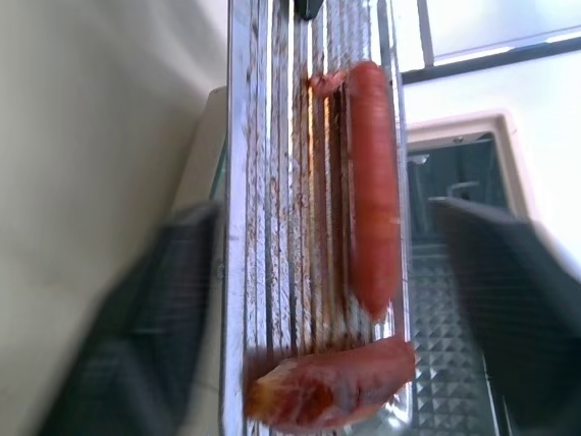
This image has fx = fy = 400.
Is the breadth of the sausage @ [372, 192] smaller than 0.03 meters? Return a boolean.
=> True
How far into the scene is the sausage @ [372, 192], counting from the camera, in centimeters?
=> It's about 16.5 centimeters away.
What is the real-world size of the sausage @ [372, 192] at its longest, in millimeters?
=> Around 112 millimeters long.
